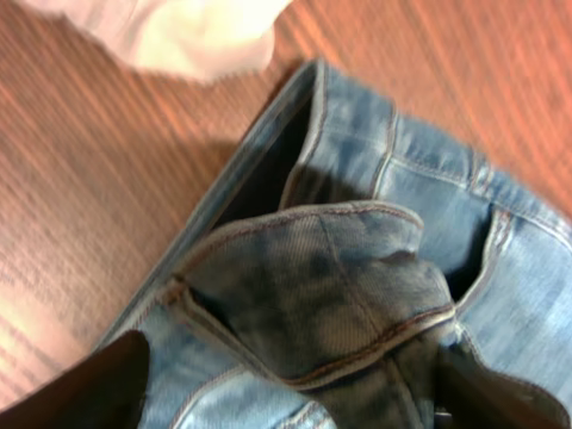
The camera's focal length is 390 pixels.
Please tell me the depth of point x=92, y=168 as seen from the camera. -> 0.151 m.
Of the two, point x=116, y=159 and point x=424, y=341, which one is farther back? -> Point x=116, y=159.
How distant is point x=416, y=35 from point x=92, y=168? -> 0.148 m.
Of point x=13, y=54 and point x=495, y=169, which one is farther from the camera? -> Point x=495, y=169.
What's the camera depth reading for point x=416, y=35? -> 0.170 m.
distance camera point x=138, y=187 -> 0.157 m.
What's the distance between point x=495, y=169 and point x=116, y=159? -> 0.176 m.
